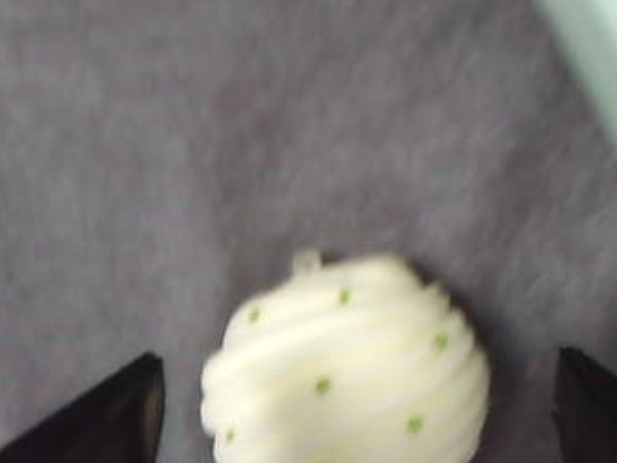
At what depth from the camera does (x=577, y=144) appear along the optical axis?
0.621ft

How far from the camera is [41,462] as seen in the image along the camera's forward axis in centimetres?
9.2

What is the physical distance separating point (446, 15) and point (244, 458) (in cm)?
10.9

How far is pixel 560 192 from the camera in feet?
0.618

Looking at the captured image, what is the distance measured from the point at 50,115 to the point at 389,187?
8.0cm

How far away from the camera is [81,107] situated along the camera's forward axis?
19.6cm

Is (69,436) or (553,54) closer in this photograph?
(69,436)

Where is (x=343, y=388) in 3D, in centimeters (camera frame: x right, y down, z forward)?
(0.7, 3.0, 16.3)

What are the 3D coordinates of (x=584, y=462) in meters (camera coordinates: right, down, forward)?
(0.036, 0.030, 0.108)

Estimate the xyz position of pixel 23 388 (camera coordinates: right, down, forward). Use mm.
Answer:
(-62, 34, 189)

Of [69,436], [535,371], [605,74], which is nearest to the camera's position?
[69,436]

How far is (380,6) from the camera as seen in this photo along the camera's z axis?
0.640 ft

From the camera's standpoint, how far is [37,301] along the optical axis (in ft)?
0.628

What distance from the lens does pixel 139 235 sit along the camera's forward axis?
0.192m

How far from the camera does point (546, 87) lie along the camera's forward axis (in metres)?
0.191

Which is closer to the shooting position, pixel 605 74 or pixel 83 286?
pixel 605 74

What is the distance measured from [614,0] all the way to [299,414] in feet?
0.312

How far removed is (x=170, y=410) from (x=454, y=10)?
113 mm

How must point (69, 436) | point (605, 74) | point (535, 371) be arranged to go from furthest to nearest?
point (535, 371) > point (605, 74) > point (69, 436)

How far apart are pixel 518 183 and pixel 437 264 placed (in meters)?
0.027

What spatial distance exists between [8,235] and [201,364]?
0.053 metres

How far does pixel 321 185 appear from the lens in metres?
0.191

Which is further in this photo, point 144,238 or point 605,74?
point 144,238
